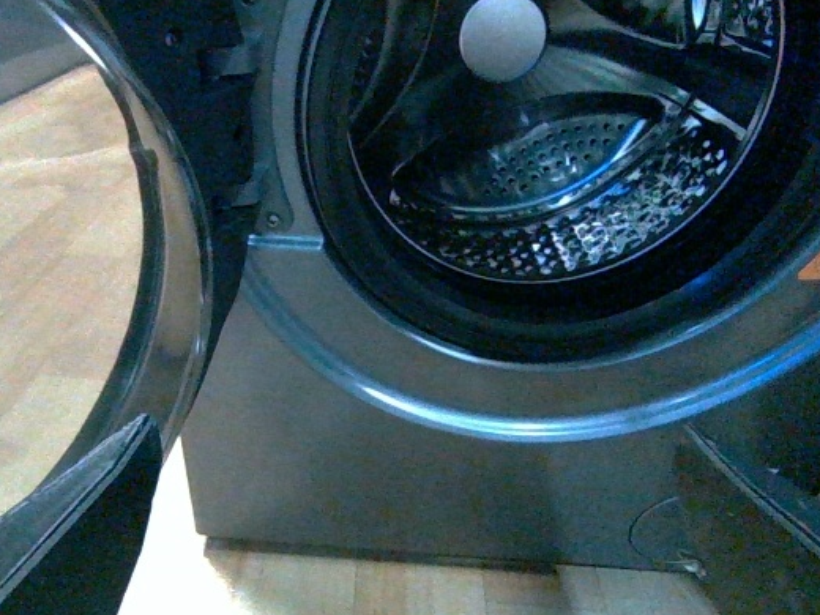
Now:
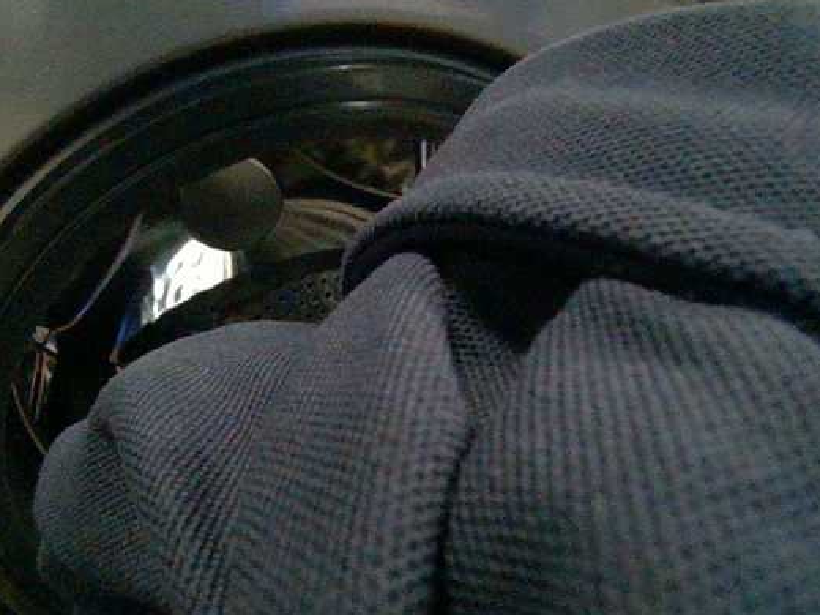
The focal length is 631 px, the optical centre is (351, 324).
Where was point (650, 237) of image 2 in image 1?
out of view
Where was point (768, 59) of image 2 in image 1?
out of view
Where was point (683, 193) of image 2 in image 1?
out of view
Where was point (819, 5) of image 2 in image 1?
out of view
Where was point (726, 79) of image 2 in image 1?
out of view
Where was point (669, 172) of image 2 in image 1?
out of view
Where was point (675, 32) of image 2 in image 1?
out of view
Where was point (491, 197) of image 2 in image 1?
out of view
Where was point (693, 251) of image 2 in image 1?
out of view
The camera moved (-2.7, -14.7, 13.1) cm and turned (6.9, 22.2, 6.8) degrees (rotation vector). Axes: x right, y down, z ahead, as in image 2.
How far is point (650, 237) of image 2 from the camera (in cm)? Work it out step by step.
Match in image 1: out of view, so can't triangulate
Depth ~ 5.7 cm
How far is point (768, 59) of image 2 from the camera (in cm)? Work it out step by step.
Match in image 1: out of view, so can't triangulate
Depth ~ 6.8 cm
